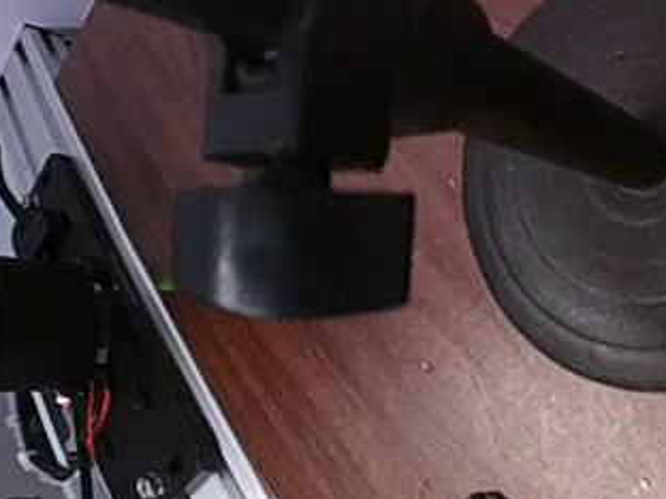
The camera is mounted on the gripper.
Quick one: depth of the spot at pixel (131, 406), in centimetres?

Approx. 30.9 cm

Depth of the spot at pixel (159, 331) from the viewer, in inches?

Approx. 12.4 in

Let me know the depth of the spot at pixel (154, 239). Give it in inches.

Approx. 12.7 in

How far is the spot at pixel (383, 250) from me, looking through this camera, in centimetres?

Approx. 7.7 cm

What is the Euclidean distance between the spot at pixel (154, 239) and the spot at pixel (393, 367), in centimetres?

Approx. 14.1 cm

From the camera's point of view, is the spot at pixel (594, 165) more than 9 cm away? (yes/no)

Yes

